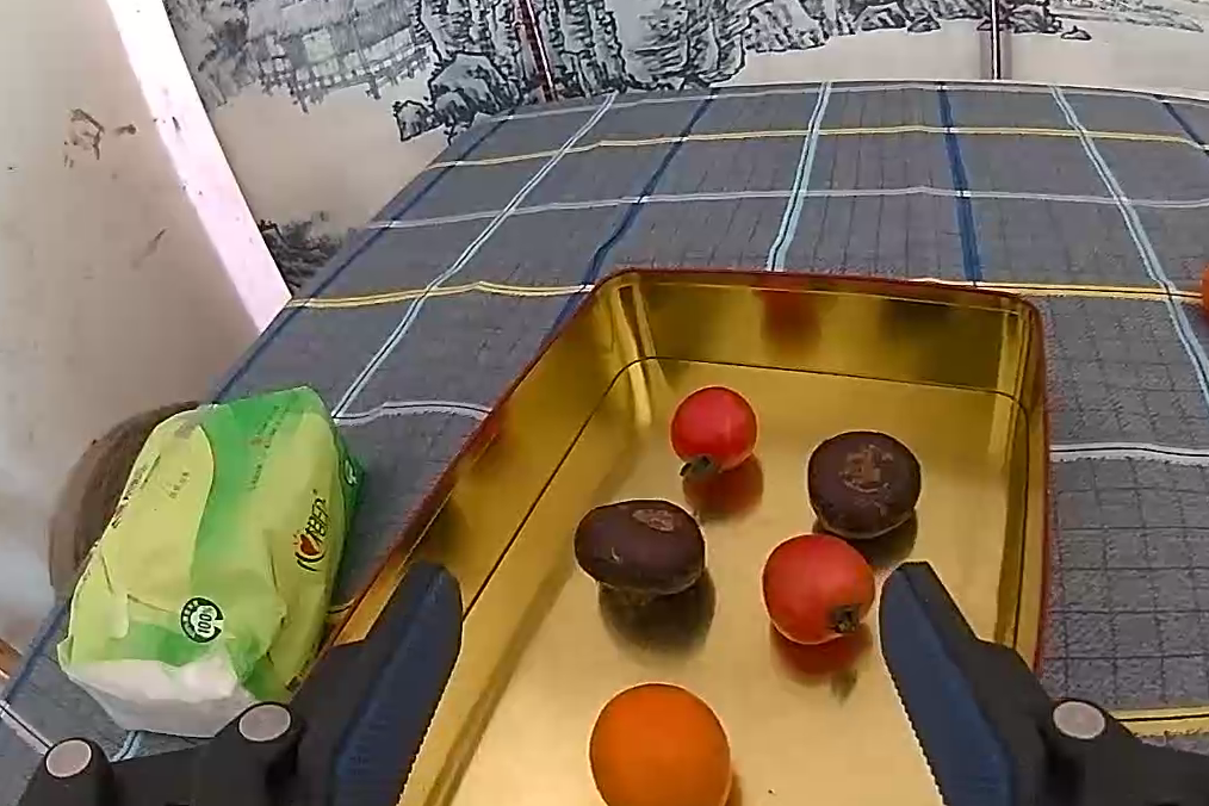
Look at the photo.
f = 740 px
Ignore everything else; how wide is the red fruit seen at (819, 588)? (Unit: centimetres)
Around 3.2 cm.
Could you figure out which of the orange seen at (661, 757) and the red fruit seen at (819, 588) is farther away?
The red fruit.
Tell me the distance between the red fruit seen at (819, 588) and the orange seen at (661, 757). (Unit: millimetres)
Around 66 mm.
